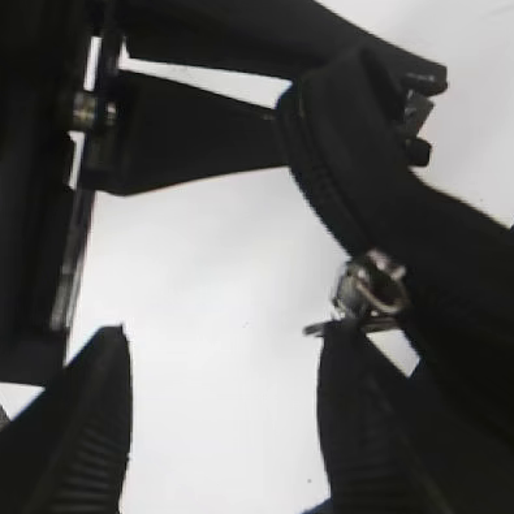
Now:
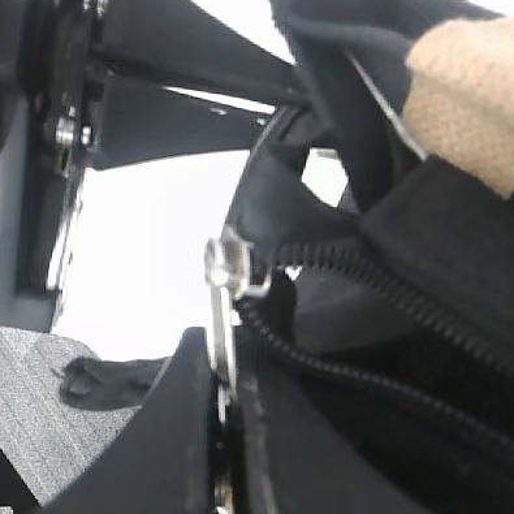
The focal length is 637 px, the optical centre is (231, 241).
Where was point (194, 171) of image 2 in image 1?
[242, 276]
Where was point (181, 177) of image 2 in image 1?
[226, 282]
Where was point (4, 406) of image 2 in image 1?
out of view
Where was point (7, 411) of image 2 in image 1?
out of view
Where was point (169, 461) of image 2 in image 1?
on the gripper
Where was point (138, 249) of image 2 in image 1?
[167, 360]
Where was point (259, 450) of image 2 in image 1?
on the gripper
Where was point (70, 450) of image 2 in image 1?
out of view
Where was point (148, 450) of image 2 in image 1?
on the gripper
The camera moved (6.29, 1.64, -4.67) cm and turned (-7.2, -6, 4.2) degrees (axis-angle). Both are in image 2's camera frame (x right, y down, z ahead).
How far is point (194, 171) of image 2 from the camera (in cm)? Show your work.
Match in image 1: (242, 276)
Lens distortion: small
Corrected for the turn = (242, 276) rotated by (7.2, 6, -4.2) degrees = (309, 192)
Shift in x = 309 − 194 = 115 px
Pixels from centre = 309 − 231 = 78 px
Depth = (focal length × move right − pixels from centre × move ahead) ÷ shift = (637 × 6.29 − 78 × (-4.67)) ÷ 115 = (4006.73 − (-364.26)) ÷ 115 = 4370.99 ÷ 115 = 38.0 cm
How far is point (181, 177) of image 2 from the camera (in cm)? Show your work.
Match in image 1: (226, 282)
Lens distortion: small
Corrected for the turn = (226, 282) rotated by (7.2, 6, -4.2) degrees = (293, 200)
Shift in x = 293 − 181 = 112 px
Pixels from centre = 293 − 231 = 62 px
Depth = (focal length × move right − pixels from centre × move ahead) ÷ shift = (637 × 6.29 − 62 × (-4.67)) ÷ 112 = (4006.73 − (-289.54)) ÷ 112 = 4296.27 ÷ 112 = 38.4 cm
